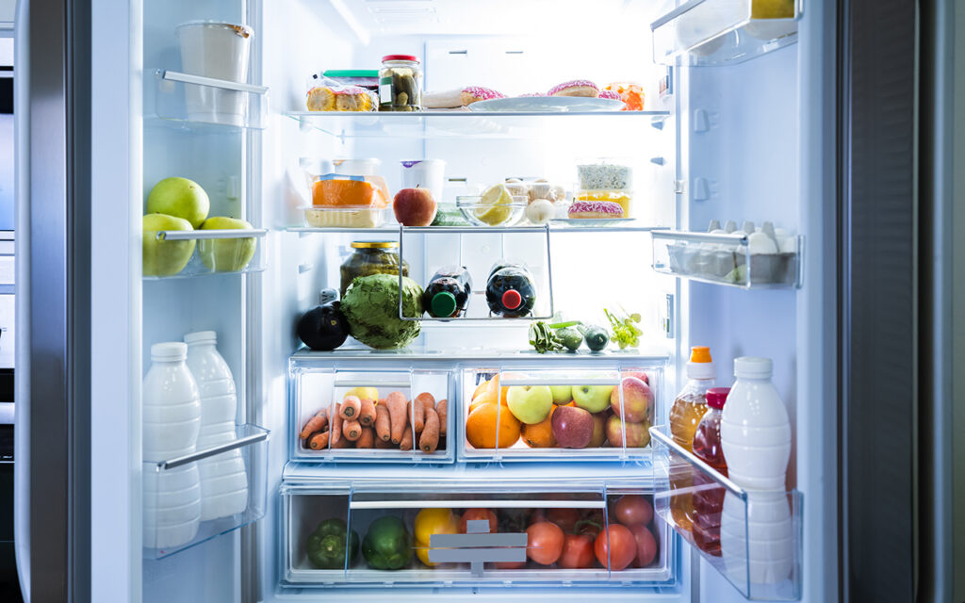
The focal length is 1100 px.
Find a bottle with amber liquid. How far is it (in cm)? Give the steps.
Pixel: (687, 429)
Edge pixels: (678, 525), (698, 346)
Apparent size = sqrt((698 - 678)^2 + (525 - 346)^2) = 180 px
True size: about 25.5 cm
Depth = focal length * true size / apparent size = 1100 * 25.5 / 180 = 155.8 cm
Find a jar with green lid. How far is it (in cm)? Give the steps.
Pixel: (371, 262)
Edge pixels: (339, 270), (398, 253)
Apparent size = sqrt((398 - 339)^2 + (270 - 253)^2) = 61 px
True size: about 10.6 cm
Depth = focal length * true size / apparent size = 1100 * 10.6 / 61 = 191.1 cm
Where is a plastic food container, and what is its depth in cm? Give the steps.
Pixel: (491, 211)
Edge pixels: (459, 210), (522, 211)
Apparent size = sqrt((522 - 459)^2 + (211 - 210)^2) = 63 px
True size: about 10.5 cm
Depth = focal length * true size / apparent size = 1100 * 10.5 / 63 = 183.3 cm
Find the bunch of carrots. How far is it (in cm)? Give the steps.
Pixel: (377, 423)
Edge pixels: (302, 429), (445, 418)
Apparent size = sqrt((445 - 302)^2 + (429 - 418)^2) = 143 px
True size: about 23.9 cm
Depth = focal length * true size / apparent size = 1100 * 23.9 / 143 = 183.8 cm
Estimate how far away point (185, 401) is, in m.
1.457
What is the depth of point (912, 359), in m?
1.252
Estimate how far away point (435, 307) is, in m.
1.815
